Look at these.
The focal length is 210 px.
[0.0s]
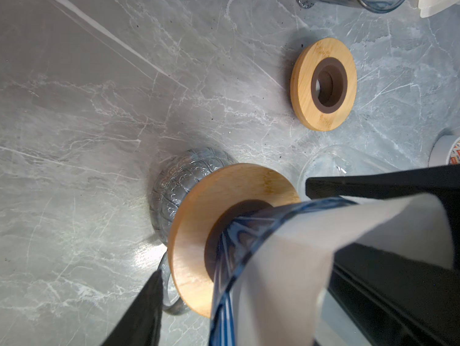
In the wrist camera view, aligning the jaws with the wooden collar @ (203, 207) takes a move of 0.003 m to the left and 0.013 m up.
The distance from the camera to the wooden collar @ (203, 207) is 0.120 m.
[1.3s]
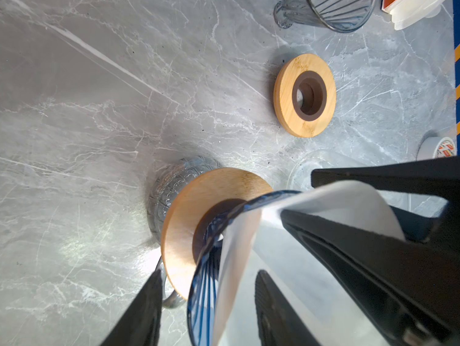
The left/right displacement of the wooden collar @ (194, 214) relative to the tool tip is 0.010 m to the left.
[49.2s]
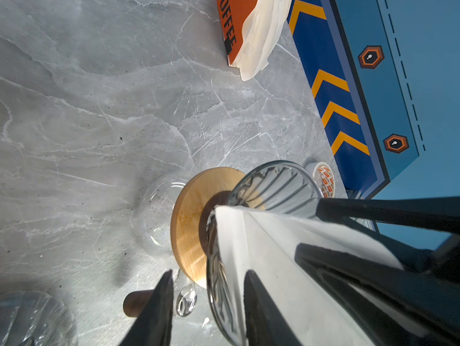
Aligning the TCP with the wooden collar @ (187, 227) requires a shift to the left.
